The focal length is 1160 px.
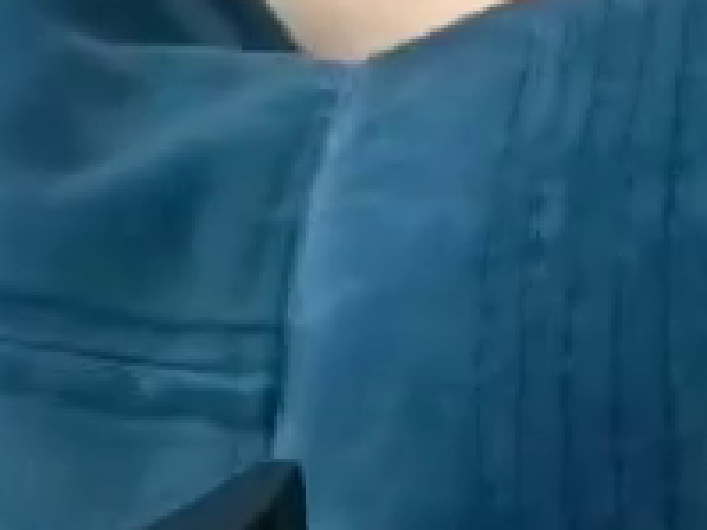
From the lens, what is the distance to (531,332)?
11.0cm

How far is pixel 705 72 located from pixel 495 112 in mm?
24

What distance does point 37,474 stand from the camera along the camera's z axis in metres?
0.160

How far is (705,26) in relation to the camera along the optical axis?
108mm

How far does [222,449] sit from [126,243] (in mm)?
31

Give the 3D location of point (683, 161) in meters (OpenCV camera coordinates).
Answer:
(0.031, -0.010, 0.104)

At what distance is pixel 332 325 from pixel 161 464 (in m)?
0.036

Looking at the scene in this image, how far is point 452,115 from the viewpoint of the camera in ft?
0.413

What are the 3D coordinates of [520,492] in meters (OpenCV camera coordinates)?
(0.016, 0.022, 0.109)

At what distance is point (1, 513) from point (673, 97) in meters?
0.107

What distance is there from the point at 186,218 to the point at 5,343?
1.25 inches

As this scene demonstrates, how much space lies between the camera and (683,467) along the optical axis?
0.099 m

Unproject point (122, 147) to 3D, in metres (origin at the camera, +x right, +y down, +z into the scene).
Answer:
(-0.032, -0.016, 0.166)

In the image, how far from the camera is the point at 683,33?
0.357ft

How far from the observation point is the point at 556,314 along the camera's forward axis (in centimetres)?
10.9

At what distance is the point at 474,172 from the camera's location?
120 mm

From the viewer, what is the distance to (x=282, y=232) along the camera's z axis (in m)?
0.146
